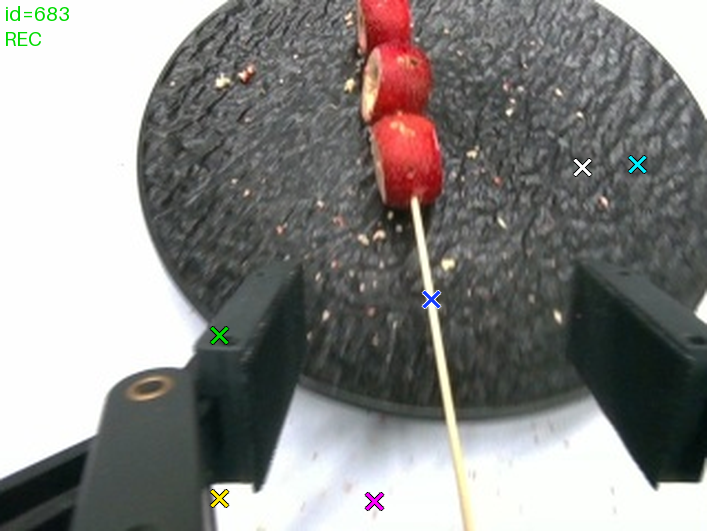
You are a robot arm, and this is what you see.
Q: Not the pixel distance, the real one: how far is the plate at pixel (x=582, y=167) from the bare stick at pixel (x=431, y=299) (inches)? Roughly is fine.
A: 3
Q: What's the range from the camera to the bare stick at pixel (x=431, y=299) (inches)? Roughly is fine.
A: 6
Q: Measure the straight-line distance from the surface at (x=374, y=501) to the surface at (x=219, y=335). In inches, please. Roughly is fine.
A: 3
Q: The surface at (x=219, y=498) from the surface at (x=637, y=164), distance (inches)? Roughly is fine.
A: 7
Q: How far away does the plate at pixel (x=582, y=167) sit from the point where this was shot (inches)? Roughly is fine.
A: 7
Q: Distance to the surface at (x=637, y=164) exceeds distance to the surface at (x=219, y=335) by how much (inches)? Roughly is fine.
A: 4
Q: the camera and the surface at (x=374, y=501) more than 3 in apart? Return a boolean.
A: true
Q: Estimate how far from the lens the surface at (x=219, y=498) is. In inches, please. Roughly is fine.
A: 5
